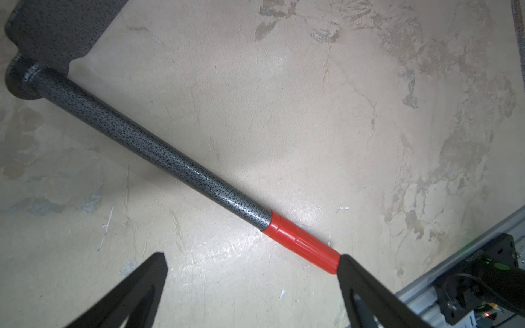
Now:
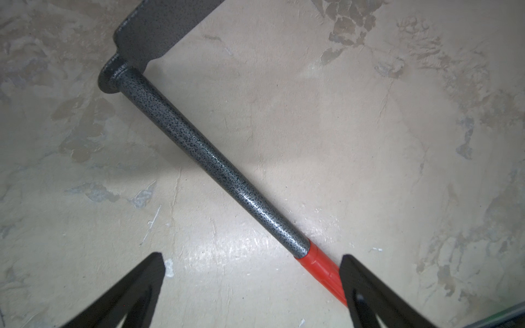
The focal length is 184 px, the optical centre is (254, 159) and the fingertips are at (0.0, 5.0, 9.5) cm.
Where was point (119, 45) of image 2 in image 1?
[19, 43]
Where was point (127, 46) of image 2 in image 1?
[30, 44]
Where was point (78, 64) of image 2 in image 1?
out of view
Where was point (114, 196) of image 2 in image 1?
[59, 206]
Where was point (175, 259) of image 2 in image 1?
[138, 258]
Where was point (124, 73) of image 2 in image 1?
[37, 74]
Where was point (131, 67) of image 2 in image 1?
[44, 67]
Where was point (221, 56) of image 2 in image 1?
[151, 45]
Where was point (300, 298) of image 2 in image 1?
[277, 270]
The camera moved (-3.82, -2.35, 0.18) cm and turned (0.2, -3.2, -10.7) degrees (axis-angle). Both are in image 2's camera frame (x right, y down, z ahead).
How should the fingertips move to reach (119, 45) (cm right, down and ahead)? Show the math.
In image 1: (19, 43)
Lens distortion: small
Without the rotation = (19, 43) rotated by (-0.2, 3.2, 10.7) degrees = (68, 13)
Shift in x = 68 - 119 = -51 px
Pixels from centre = 68 - 254 = -186 px
Depth = (focal length * move right - pixels from centre * move ahead) / shift = (184 * (-3.82) - (-186) * 0.18) / (-51) = (-702.88 - (-33.48)) / (-51) = -669.4 / (-51) = 13.1 cm
Right of the camera: about -9.6 cm
Down from the camera: about -7.6 cm
Offset = (right, down, depth) - fingertips = (-9.6, -7.6, 13.1) - (0.0, 5.0, 9.5) = (-9.6, -12.6, 3.6) cm
If I closed now, would that point be between the fingertips? no
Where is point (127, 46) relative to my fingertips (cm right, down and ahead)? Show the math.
In image 1: (30, 44)
Lens distortion: small
Without the rotation = (30, 44) rotated by (-0.2, 3.2, 10.7) degrees = (77, 15)
Shift in x = 77 - 127 = -50 px
Pixels from centre = 77 - 254 = -177 px
Depth = (focal length * move right - pixels from centre * move ahead) / shift = (184 * (-3.82) - (-177) * 0.18) / (-50) = (-702.88 - (-31.86)) / (-50) = -671.02 / (-50) = 13.4 cm
Right of the camera: about -9.3 cm
Down from the camera: about -7.7 cm
Offset = (right, down, depth) - fingertips = (-9.3, -7.7, 13.4) - (0.0, 5.0, 9.5) = (-9.3, -12.7, 3.9) cm
If I closed now, would that point be between the fingertips? no
